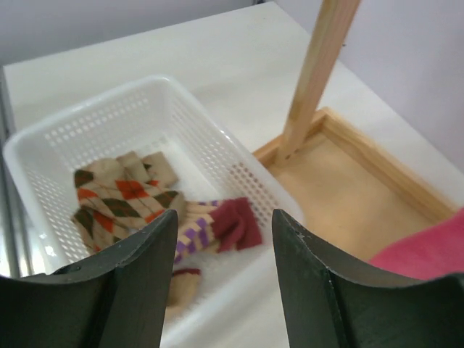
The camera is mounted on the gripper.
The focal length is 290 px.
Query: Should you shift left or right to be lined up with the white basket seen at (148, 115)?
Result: Measured against the claw, the white basket seen at (148, 115) lies left.
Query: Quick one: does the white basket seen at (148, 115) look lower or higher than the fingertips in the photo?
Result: In the photo, the white basket seen at (148, 115) appears higher than the fingertips.
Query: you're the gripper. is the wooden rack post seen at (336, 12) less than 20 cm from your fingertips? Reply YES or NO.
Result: NO
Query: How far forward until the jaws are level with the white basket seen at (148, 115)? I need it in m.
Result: The forward distance from the fingertips along the approach axis to the white basket seen at (148, 115) is 0.318 m.
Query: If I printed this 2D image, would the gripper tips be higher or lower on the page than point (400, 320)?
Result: The gripper tips are higher in the 2D image.
